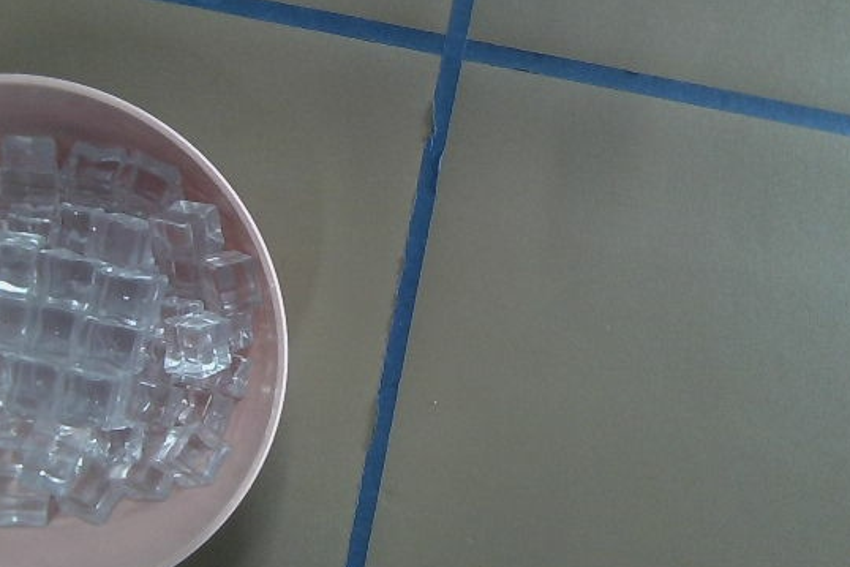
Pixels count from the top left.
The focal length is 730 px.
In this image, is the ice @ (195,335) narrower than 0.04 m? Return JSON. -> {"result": true}
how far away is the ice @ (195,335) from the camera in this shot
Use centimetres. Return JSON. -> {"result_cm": 32.1}
